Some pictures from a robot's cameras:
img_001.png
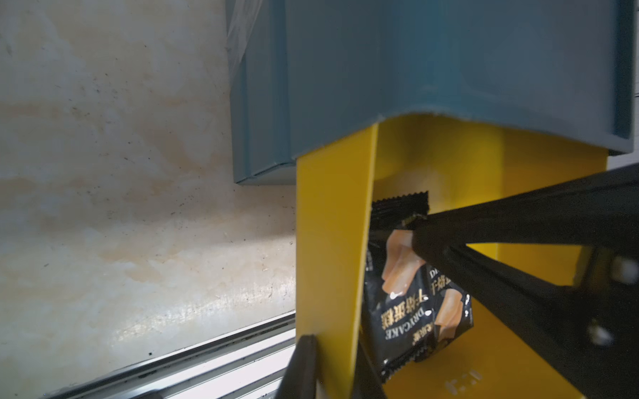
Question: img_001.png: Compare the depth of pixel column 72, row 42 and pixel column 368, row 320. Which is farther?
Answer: pixel column 72, row 42

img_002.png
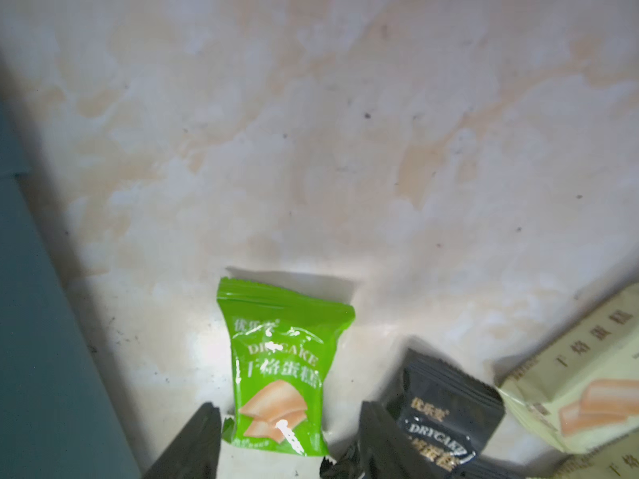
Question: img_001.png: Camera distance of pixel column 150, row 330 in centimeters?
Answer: 21.1

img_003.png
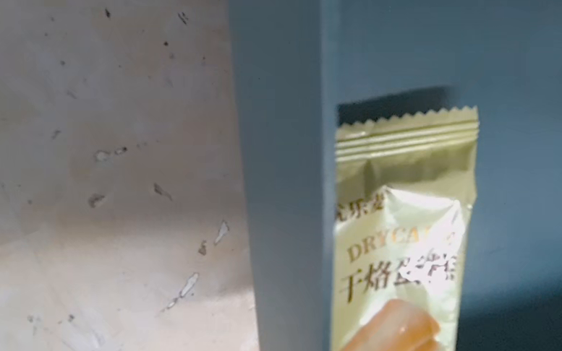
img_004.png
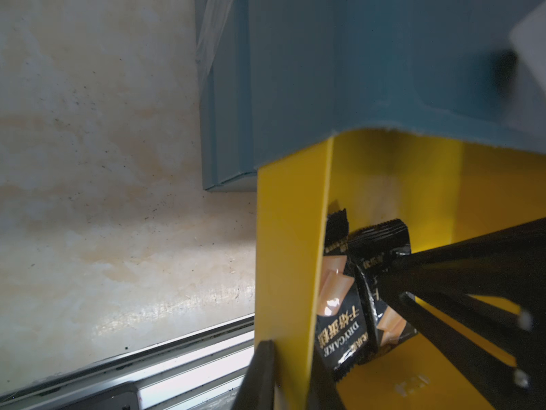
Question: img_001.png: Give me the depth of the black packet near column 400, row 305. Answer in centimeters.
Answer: 12.0

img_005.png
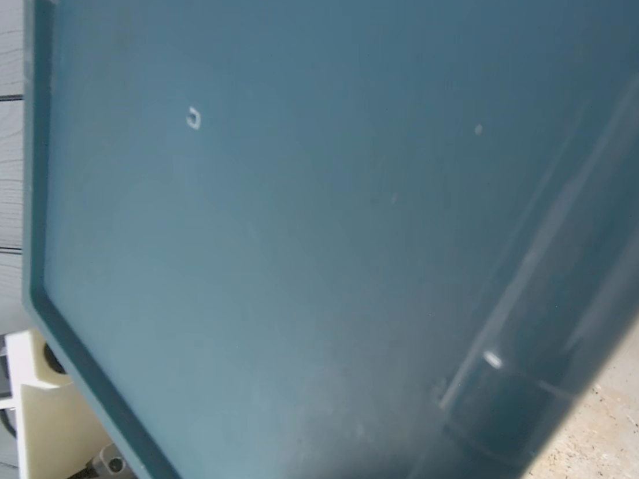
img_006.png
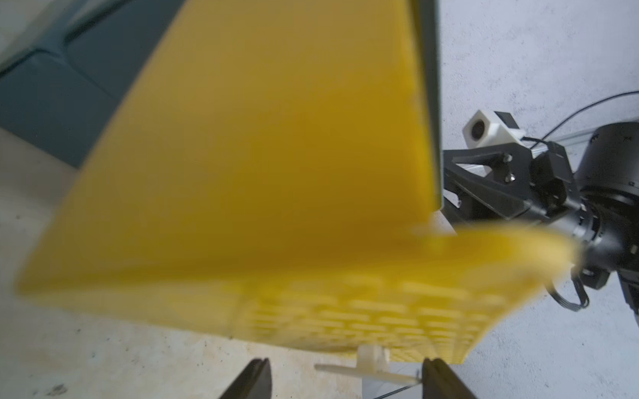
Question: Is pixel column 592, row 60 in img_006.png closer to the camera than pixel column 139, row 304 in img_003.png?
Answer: no

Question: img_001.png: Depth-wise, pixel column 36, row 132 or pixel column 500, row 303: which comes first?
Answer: pixel column 500, row 303

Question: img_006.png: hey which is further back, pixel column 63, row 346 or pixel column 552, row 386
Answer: pixel column 552, row 386

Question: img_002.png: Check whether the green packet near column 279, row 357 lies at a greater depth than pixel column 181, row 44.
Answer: yes

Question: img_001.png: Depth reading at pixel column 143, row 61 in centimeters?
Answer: 20.6

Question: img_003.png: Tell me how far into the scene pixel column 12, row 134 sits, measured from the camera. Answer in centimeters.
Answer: 15.7

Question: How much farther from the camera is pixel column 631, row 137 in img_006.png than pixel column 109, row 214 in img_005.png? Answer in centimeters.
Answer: 7.7

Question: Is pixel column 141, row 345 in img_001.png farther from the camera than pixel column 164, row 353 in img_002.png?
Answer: yes

